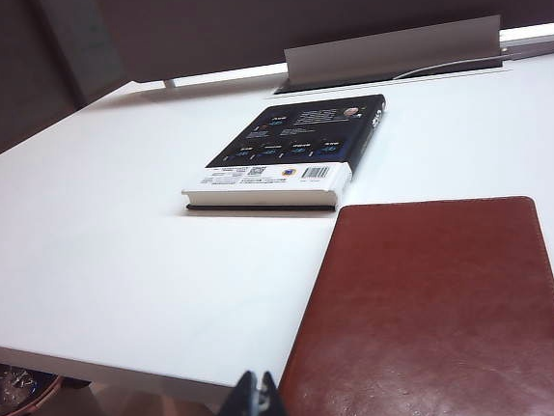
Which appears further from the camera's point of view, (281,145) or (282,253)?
(281,145)

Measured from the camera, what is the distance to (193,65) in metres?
0.950

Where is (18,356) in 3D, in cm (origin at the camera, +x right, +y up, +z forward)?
(-20.3, -11.7, 35.7)

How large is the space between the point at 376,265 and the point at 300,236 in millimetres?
101

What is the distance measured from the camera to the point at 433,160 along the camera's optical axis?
0.445 m

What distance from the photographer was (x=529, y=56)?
0.634 metres

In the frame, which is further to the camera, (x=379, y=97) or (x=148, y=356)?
(x=379, y=97)

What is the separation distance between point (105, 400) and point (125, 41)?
98.1 cm

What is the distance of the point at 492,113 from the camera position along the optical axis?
50.4 cm

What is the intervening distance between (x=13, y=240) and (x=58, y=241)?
7.2 centimetres

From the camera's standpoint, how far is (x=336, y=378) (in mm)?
234

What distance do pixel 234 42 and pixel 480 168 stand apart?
0.625 meters

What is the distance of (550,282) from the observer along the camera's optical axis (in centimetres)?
25.2

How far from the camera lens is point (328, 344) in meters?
0.255

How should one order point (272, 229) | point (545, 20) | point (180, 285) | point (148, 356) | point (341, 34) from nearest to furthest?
point (148, 356), point (180, 285), point (272, 229), point (545, 20), point (341, 34)

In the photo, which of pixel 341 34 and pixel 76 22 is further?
pixel 76 22

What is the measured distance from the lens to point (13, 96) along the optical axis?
3.044 m

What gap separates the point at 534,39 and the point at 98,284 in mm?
727

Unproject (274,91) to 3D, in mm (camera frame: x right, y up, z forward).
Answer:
(-4, 213, 797)

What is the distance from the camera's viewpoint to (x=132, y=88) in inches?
43.41

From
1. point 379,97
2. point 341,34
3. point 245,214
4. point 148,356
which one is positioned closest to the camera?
point 148,356

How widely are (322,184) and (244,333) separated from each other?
0.164 m

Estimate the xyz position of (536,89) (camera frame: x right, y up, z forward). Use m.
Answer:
(0.320, 0.147, 0.530)
